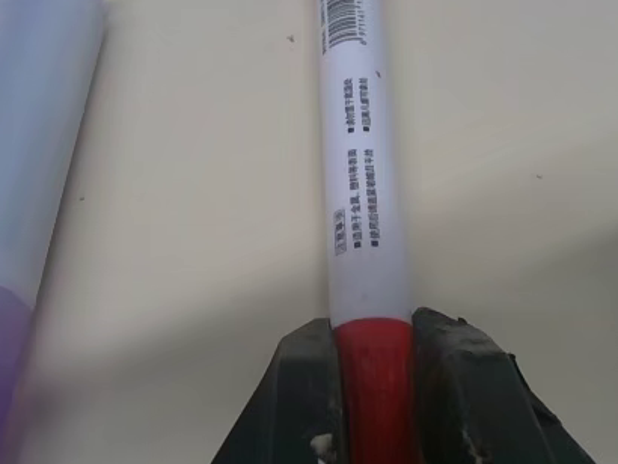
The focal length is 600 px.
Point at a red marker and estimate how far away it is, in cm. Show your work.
Location: (371, 311)
Endpoints: (329, 233), (403, 229)
Size in the image = sqrt((403 - 329)^2 + (233 - 229)^2) = 74 px
Actual size: about 1.3 cm
Depth = focal length * actual size / size in the image = 600 * 1.3 / 74 = 10.5 cm
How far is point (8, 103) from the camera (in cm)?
11.6
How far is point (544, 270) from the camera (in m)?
0.111
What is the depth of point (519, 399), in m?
0.071
